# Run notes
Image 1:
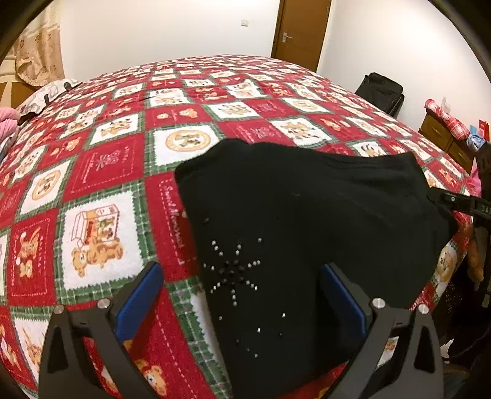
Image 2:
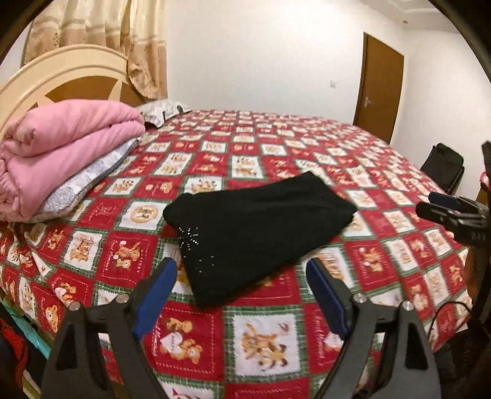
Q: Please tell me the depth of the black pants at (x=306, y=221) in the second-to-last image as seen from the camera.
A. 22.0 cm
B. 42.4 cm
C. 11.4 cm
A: C
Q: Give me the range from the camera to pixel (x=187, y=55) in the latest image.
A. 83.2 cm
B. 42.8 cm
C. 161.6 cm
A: C
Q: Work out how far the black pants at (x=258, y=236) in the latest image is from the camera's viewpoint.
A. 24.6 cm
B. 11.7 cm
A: A
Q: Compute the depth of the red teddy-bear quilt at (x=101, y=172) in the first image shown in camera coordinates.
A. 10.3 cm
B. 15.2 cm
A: B
